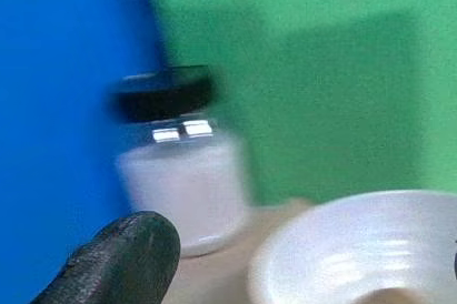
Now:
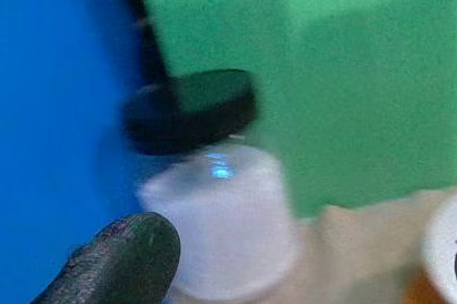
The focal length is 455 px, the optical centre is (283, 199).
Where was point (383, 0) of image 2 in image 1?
[346, 20]
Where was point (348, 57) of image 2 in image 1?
[316, 66]
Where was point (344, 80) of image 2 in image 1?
[312, 85]
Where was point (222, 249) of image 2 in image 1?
[172, 200]
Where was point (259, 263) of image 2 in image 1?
[202, 219]
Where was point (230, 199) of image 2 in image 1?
[179, 162]
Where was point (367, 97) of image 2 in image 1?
[332, 102]
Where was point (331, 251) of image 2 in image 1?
[275, 228]
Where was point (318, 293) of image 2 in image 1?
[243, 255]
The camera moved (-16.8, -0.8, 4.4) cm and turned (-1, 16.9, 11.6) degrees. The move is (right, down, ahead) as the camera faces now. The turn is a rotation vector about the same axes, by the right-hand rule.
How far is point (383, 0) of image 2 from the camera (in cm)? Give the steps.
Match in image 1: (346, 20)
Lens distortion: small
Corrected for the turn = (346, 20) rotated by (1, -16.9, -11.6) degrees = (172, 13)
Disparity in x = 172 - 383 = -211 px
Pixels from centre = 172 - 283 = -111 px
Depth = (focal length * move right - pixels from centre * move ahead) / disparity = (455 * (-16.8) - (-111) * 4.4) / (-211) = (-7644 - (-488.4)) / (-211) = -7155.6 / (-211) = 33.9 cm
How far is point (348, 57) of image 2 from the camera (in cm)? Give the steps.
Match in image 1: (316, 66)
Lens distortion: small
Corrected for the turn = (316, 66) rotated by (1, -16.9, -11.6) degrees = (151, 63)
Disparity in x = 151 - 348 = -197 px
Pixels from centre = 151 - 283 = -132 px
Depth = (focal length * move right - pixels from centre * move ahead) / disparity = (455 * (-16.8) - (-132) * 4.4) / (-197) = (-7644 - (-580.8)) / (-197) = -7063.2 / (-197) = 35.9 cm
